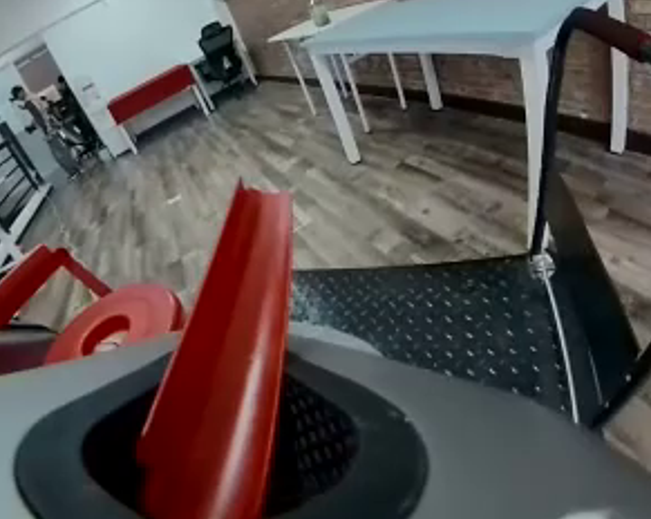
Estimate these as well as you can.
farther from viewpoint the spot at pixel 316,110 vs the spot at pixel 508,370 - the spot at pixel 316,110
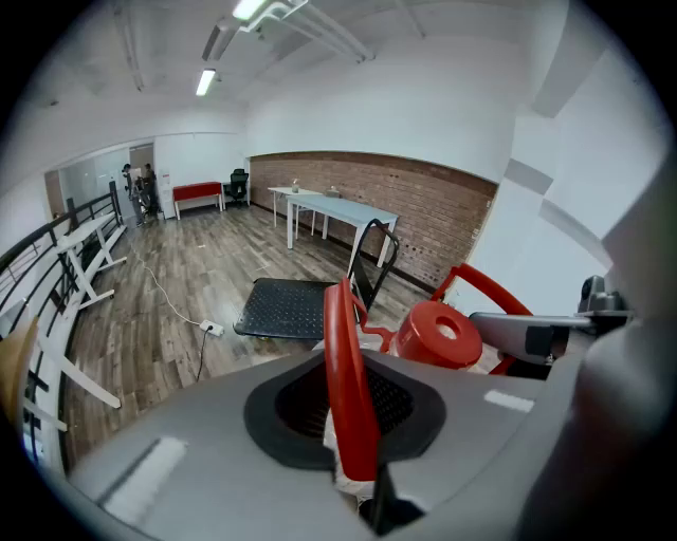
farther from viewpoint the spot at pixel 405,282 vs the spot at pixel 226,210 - the spot at pixel 226,210
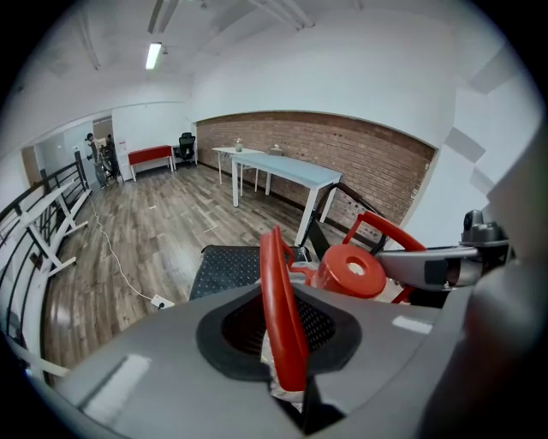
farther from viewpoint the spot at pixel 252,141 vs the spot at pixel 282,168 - the spot at pixel 252,141
